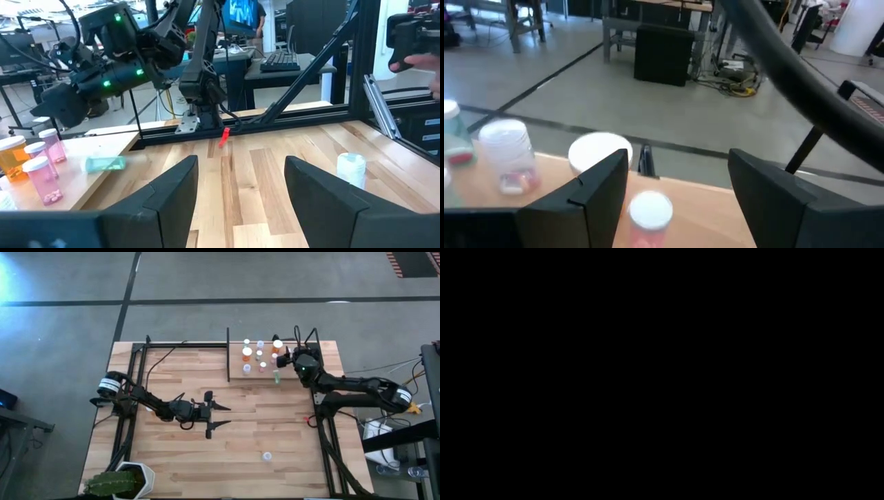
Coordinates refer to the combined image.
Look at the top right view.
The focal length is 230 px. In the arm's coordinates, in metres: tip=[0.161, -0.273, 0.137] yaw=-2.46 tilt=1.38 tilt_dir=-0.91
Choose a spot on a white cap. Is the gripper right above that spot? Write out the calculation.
White cap: pixel (649, 217)
Where the gripper would land: (672, 216)
Error right in the image ≈ -0.014 m
Error up in the image ≈ -0.001 m
Image right, in the arm's axes = (cos(yaw), sin(yaw)) = (cos(-2.46), sin(-2.46)) = (-0.777, -0.630)
Image up, in the arm's axes = (-sin(yaw), cos(yaw)) = (0.630, -0.777)
Move = error right × image right + error up × image up = -0.014 × (-0.777, -0.630) + (-0.001) × (0.630, -0.777) = (0.010, 0.010) m
Target = tip + move = (0.161, -0.273) + (0.010, 0.010) = (0.171, -0.263) m
Length of the move = √(0.010² + 0.010²) = 0.014 m
Lined up (within 0.02 m)? 0.014 < 0.02, so yes
